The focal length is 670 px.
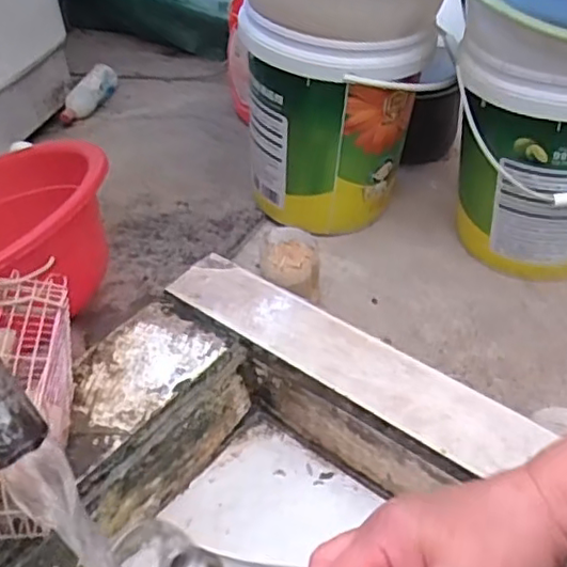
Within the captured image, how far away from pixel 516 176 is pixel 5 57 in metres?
0.96

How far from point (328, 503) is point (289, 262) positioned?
13.83 inches

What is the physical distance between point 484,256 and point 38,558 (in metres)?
0.76

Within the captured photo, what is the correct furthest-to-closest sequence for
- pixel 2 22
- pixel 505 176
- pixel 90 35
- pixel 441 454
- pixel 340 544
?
1. pixel 90 35
2. pixel 2 22
3. pixel 505 176
4. pixel 441 454
5. pixel 340 544

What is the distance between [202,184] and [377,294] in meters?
0.44

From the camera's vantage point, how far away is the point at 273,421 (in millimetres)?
900

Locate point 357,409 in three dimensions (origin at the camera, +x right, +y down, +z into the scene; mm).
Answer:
(84, 143, 765)

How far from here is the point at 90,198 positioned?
95.1 centimetres

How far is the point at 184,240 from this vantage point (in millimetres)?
1164

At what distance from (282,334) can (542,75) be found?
470 mm

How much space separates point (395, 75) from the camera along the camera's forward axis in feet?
3.11

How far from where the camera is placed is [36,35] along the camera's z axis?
4.407 ft

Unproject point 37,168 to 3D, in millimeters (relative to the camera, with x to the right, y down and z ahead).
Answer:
(-376, -179, 1057)

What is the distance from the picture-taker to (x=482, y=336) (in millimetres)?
1000

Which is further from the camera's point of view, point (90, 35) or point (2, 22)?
point (90, 35)

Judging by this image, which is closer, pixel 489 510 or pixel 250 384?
pixel 489 510

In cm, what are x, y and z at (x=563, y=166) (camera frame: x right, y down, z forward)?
(39.1, -16.4, 90.1)

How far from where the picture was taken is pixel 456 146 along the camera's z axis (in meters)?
1.32

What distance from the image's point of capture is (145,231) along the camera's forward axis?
119.4 cm

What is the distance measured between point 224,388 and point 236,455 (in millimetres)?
94

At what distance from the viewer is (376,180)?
3.693 ft

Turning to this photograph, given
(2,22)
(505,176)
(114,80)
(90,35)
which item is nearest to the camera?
(505,176)

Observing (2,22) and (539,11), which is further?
(2,22)
